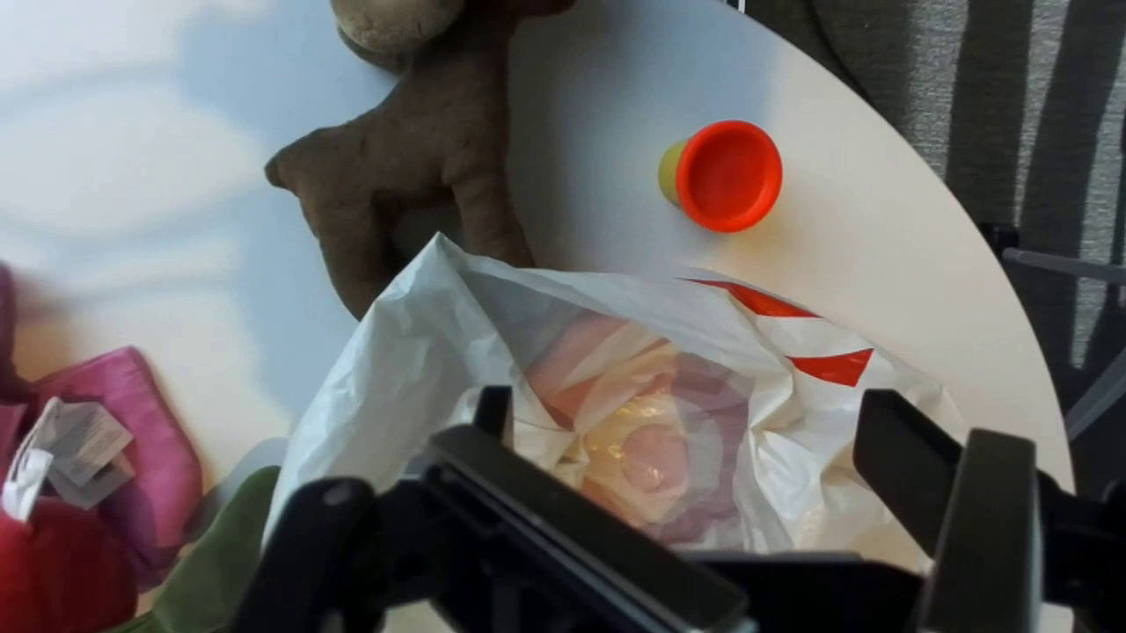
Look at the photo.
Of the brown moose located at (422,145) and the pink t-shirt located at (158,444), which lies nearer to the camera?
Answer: The brown moose, by the look of it.
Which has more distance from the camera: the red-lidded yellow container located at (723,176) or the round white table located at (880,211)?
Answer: The more distant is the round white table.
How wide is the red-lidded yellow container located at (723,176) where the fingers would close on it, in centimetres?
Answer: Probably around 5.3 centimetres.
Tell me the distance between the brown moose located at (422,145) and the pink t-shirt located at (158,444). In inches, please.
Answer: They're about 8.5 inches apart.
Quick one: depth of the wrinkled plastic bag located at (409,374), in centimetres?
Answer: It's about 27.7 centimetres away.
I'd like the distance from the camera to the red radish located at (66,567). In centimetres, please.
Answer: Roughly 26.7 centimetres.
